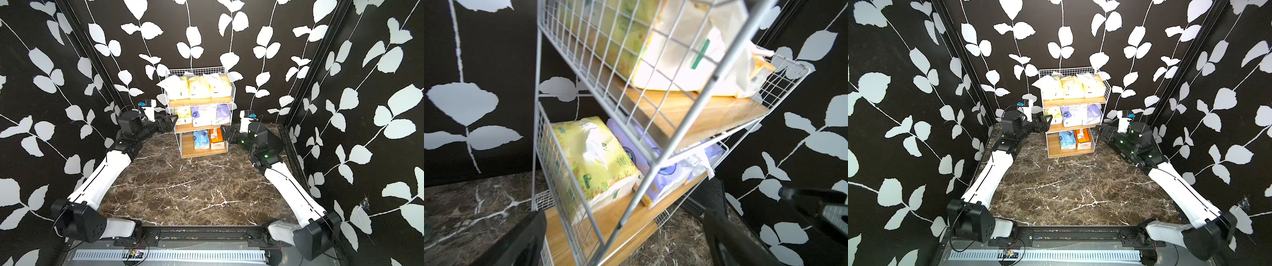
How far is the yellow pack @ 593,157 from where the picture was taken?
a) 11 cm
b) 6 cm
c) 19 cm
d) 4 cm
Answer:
c
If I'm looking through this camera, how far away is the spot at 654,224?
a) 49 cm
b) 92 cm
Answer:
a
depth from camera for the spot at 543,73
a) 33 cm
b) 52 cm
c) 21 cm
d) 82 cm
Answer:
a
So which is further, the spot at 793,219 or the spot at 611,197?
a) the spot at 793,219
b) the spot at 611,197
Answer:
a
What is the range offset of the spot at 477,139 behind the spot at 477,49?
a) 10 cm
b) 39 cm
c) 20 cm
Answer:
a
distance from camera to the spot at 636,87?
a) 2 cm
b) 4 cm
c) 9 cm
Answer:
c
